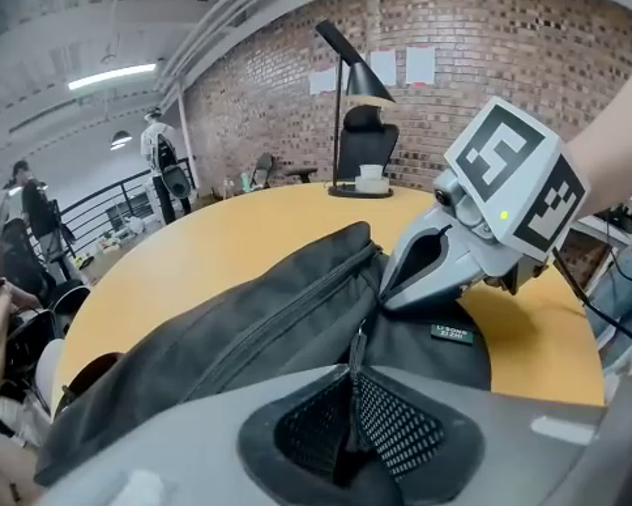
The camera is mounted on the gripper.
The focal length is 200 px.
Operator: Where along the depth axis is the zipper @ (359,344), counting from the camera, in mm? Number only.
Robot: 128
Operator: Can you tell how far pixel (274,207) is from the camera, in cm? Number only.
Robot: 56.7
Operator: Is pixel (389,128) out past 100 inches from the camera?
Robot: No
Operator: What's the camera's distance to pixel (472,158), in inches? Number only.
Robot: 3.8
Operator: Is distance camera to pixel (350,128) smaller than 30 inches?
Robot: No
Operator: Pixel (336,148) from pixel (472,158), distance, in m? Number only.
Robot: 0.548
